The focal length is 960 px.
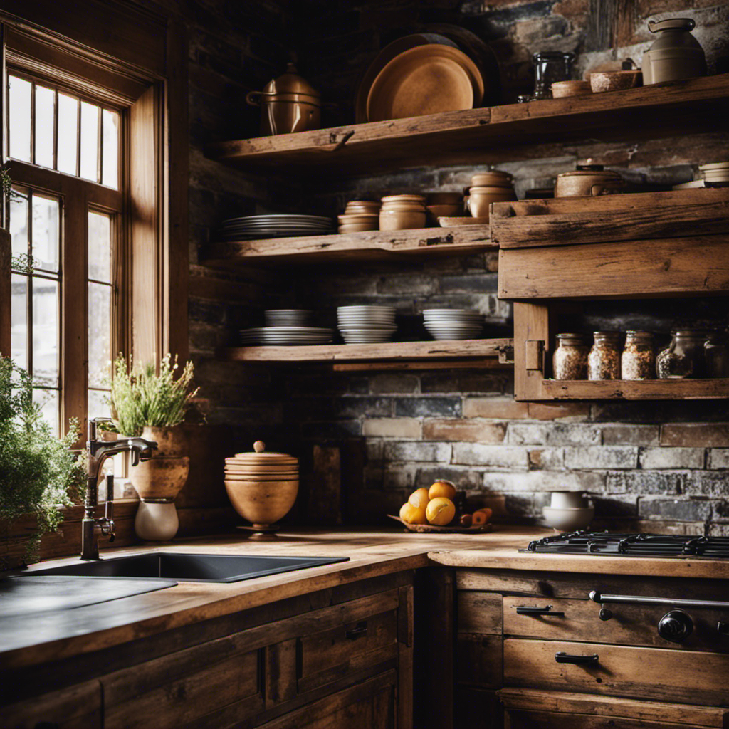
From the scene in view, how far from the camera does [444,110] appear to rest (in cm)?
361

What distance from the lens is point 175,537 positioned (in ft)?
10.6

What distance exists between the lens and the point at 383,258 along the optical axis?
363 cm

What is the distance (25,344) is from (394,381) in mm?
1446

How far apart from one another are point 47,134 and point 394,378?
5.13 feet

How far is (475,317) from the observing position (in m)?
3.40

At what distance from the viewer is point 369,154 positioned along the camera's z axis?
3.62 m

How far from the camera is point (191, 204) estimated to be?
139 inches

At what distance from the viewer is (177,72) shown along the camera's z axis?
343 cm

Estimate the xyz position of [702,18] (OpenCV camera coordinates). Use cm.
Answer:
(119, -121, 338)

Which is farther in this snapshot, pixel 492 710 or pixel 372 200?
pixel 372 200

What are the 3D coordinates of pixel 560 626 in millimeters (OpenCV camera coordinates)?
(549, 734, 2697)

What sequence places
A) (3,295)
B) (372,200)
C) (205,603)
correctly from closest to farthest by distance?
1. (205,603)
2. (3,295)
3. (372,200)

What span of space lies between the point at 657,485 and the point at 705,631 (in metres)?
0.88

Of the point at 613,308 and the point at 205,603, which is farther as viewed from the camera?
the point at 613,308

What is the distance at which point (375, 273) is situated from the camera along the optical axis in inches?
152

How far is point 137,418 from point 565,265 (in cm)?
147

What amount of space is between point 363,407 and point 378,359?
0.43 meters

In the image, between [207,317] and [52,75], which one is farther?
[207,317]

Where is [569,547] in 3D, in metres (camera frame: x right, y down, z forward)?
(0.59, 0.53, 2.79)

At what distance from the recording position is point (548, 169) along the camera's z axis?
3.58 metres

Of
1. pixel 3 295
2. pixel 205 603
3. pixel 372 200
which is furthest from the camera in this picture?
pixel 372 200

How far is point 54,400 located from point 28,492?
687mm
